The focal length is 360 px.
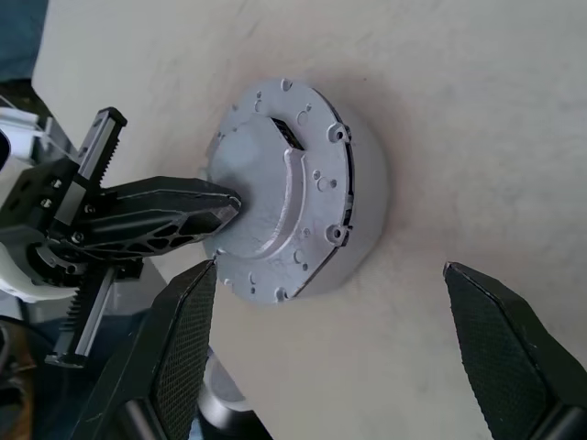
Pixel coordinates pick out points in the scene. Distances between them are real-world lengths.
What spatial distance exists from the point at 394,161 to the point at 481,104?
36mm

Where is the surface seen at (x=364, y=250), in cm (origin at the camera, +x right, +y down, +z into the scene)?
(3.0, 1.2, 14.5)

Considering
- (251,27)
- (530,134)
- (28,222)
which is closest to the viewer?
(530,134)

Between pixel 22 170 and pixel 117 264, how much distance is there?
0.062 meters

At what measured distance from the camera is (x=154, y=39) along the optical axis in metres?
0.274

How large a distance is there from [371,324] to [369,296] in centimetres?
1.2

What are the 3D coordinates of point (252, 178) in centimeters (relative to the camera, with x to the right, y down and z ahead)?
(-1.4, -1.7, 14.5)

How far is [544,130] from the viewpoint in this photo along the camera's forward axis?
0.111 m

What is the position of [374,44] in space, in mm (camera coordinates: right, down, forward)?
(36, -75, 152)

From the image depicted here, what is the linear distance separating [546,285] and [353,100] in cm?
10.2

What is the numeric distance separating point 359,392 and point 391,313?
0.037 m

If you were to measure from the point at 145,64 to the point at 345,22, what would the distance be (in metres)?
0.186

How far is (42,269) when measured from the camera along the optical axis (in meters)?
0.158

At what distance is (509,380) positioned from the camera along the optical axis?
0.071 metres

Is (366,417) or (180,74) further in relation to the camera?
(180,74)

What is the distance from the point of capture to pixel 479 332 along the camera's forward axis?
0.272 feet

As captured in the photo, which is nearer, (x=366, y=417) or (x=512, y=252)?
(x=512, y=252)

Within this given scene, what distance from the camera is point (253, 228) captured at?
14.5cm

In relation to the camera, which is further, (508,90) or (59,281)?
(59,281)

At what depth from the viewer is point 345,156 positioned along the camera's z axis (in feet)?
0.412

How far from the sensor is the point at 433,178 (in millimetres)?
136

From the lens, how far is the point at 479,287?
0.085 m

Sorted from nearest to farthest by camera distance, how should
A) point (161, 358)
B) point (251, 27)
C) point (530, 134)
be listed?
point (161, 358) < point (530, 134) < point (251, 27)
